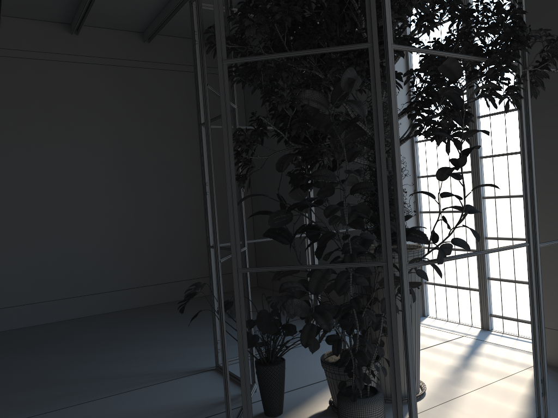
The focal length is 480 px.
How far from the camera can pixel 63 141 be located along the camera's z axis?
703cm

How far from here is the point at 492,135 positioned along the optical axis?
4906 millimetres

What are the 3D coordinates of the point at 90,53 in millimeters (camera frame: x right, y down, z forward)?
(-2832, -2341, 7247)

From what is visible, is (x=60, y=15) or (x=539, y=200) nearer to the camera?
(x=539, y=200)

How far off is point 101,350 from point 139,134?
140 inches

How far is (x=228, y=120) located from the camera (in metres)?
2.53

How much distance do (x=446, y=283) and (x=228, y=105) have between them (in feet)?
13.0

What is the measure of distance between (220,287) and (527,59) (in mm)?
2382

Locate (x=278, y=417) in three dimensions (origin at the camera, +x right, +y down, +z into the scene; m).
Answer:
(0.00, 1.46, 3.38)

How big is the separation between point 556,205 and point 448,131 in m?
1.58

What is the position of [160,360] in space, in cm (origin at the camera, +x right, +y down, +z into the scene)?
(-119, 152, 485)

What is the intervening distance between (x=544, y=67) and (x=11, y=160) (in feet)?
21.3

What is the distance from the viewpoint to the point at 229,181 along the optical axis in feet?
8.29

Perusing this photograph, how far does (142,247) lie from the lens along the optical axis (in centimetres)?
759

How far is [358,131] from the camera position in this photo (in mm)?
3221

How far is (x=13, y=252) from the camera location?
21.9 feet

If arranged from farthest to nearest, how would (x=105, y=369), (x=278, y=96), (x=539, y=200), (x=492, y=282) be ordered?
(x=492, y=282) > (x=105, y=369) > (x=539, y=200) > (x=278, y=96)

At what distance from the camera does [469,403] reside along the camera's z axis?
11.1ft

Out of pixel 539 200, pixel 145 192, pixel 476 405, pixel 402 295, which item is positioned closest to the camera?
pixel 402 295

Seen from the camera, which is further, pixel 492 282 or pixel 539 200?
pixel 492 282

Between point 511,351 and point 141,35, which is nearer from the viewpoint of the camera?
point 511,351

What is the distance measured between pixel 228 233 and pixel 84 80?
3.30 metres

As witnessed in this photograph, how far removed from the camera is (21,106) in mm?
6760
